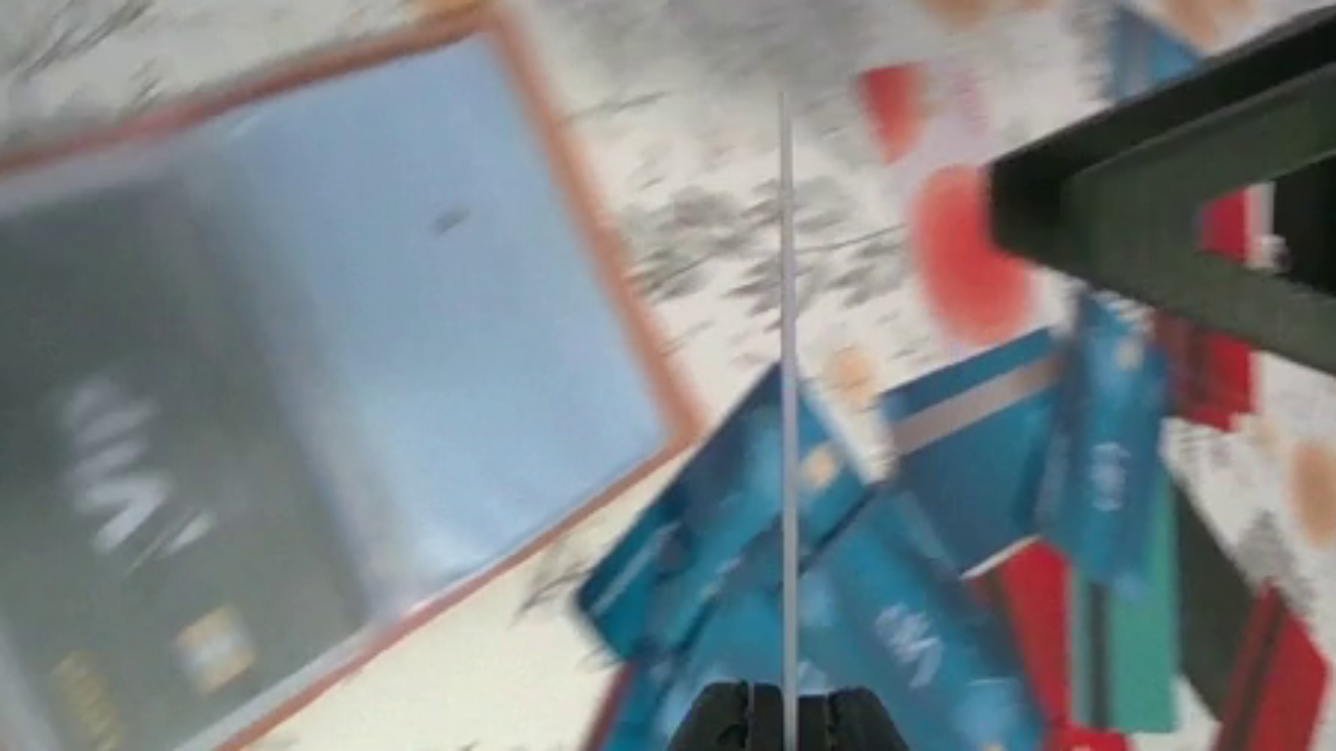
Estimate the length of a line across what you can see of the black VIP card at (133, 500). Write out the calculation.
Actual span ≈ 8.5 cm
Edges: (2, 217), (231, 712)
Span in pixels = sqrt((231 - 2)^2 + (712 - 217)^2) = 545 px
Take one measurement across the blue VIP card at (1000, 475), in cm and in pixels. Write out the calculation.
Actual span ≈ 5.5 cm
Edges: (956, 363), (1026, 539)
Span in pixels = sqrt((1026 - 956)^2 + (539 - 363)^2) = 189 px
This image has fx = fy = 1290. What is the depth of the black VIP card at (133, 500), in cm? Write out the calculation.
Depth = focal length * actual span / span in pixels = 1290 * 8.5 / 545 = 20.1 cm
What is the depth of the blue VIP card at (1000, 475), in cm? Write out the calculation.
Depth = focal length * actual span / span in pixels = 1290 * 5.5 / 189 = 37.5 cm
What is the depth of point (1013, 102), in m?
0.405
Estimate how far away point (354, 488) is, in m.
0.228
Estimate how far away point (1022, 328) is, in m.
0.384
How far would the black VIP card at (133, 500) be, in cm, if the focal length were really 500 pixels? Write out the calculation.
Depth = focal length * actual span / span in pixels = 500 * 8.5 / 545 = 7.8 cm
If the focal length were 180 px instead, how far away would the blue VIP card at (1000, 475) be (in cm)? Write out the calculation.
Depth = focal length * actual span / span in pixels = 180 * 5.5 / 189 = 5.2 cm
